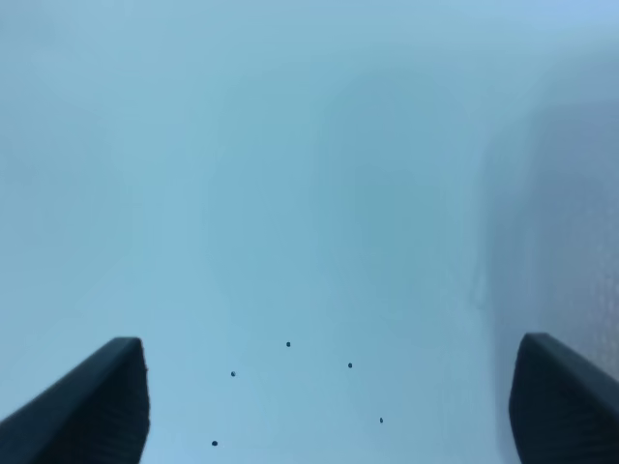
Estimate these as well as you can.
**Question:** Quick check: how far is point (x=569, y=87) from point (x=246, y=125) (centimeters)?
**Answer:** ~16.2 centimetres

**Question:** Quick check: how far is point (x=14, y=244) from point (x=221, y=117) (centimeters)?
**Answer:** ~11.5 centimetres

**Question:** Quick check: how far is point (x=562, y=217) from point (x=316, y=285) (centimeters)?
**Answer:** ~12.9 centimetres

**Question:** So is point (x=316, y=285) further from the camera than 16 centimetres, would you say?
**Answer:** yes

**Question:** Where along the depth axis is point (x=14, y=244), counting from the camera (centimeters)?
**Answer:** ~27.9 centimetres

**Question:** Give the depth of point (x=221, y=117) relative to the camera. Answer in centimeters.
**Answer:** ~28.5 centimetres

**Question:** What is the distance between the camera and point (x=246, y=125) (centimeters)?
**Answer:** ~28.6 centimetres

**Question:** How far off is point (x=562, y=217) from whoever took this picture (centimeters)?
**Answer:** ~29.8 centimetres

